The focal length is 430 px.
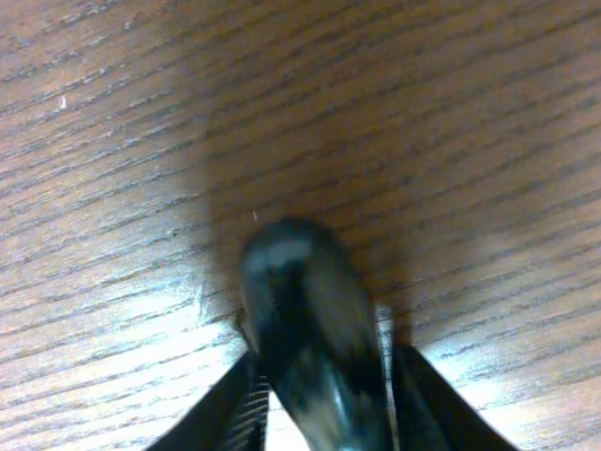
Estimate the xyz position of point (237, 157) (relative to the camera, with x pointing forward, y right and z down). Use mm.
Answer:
(82, -12, -13)

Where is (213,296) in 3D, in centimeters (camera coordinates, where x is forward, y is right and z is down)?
(9.3, -1.8, 1.5)

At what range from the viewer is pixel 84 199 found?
0.088 m

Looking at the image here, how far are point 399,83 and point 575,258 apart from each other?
0.051 meters

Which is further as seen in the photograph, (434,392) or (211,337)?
(211,337)

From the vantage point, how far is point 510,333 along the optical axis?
9.0 cm

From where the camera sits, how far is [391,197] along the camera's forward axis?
0.082 meters

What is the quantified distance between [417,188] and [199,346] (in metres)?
0.059

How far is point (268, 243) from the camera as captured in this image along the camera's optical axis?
83 millimetres

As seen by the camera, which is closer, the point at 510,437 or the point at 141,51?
the point at 141,51

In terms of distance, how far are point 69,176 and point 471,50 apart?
7.9 cm

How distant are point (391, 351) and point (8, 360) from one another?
0.089 m

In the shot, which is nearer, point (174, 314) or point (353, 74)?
point (353, 74)

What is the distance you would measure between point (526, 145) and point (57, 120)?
0.287 feet

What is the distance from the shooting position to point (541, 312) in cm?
8.8

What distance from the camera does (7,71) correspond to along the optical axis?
80mm

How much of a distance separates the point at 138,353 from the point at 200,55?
6.6cm

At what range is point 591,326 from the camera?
8.8 cm

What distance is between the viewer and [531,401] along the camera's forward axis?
0.096 m

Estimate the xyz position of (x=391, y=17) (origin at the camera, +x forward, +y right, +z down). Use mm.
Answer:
(71, 15, -35)

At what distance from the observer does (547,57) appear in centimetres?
7.1
